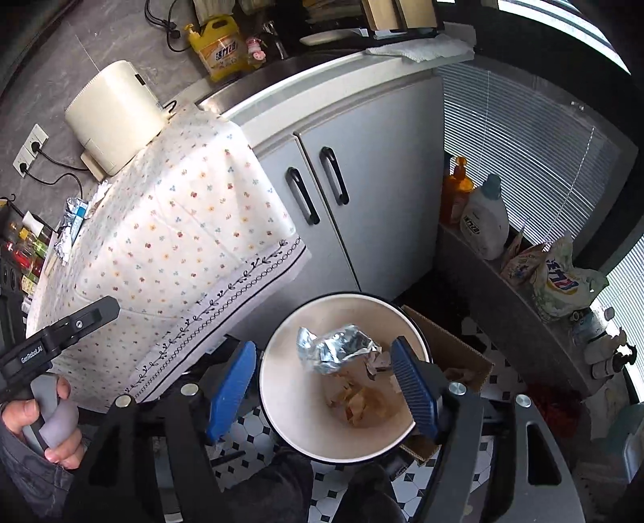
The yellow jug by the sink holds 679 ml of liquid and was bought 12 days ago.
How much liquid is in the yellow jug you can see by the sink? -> 679 ml
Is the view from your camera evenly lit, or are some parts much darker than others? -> Uneven, with dark corners
Find the real distance, not the image one, between the surface at [230, 74] and the brown cardboard box seen at [450, 354]. Answer in a sentence. -> I'd say 39.2 inches.
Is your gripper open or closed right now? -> The gripper is open, with its two blue-padded fingers apart.
For the surface at [508, 334] and the flowered cloth seen at [181, 225], how much farther from the camera is the first? Tell me briefly. -> About 16.1 inches.
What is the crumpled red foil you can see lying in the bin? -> The crumpled foil in the bin is silver, not red.
What's the spatial distance between the round white bin seen at [281, 396] and the flowered cloth seen at [181, 225]? Tell me briefly. -> Approximately 11.3 inches.
Can you tell how far the round white bin seen at [281, 396] is from the camera? Answer in a sentence. -> The round white bin seen at [281, 396] sits about 13.9 inches away.
